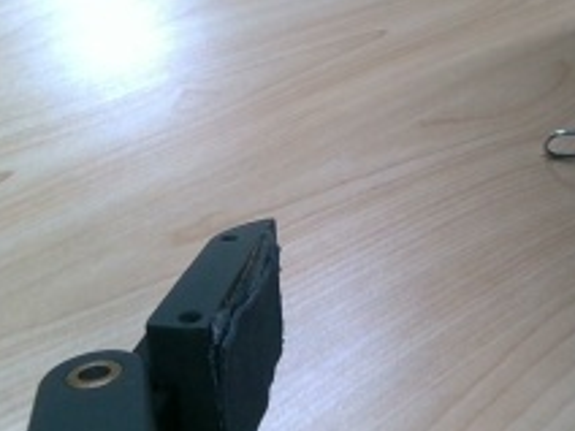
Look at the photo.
need distance the surface at 185,52 to the surface at 478,44

about 14.1 cm

what depth is the surface at 185,52 at

about 26.7 cm

In this photo, does the surface at 478,44 lie less than 70 cm from the point the shot was taken from? Return a boolean.

true

